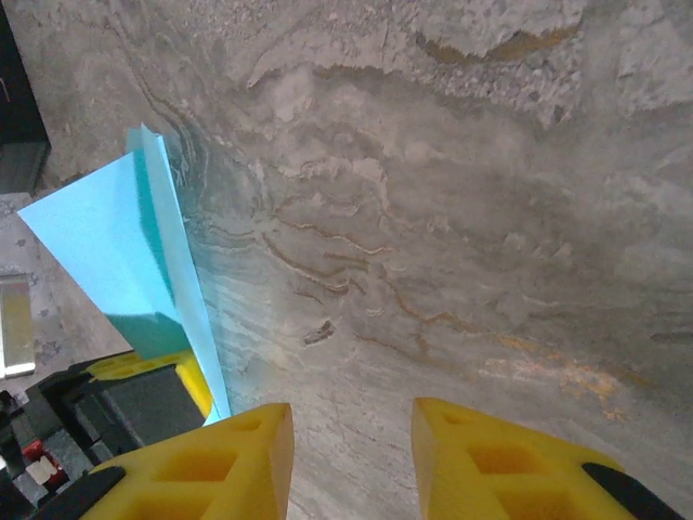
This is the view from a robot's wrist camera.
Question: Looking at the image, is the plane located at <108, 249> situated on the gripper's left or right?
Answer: left

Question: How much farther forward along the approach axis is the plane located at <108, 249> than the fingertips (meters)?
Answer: 0.116 m

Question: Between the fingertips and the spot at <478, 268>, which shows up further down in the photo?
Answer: the fingertips

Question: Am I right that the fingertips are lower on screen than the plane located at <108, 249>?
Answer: yes

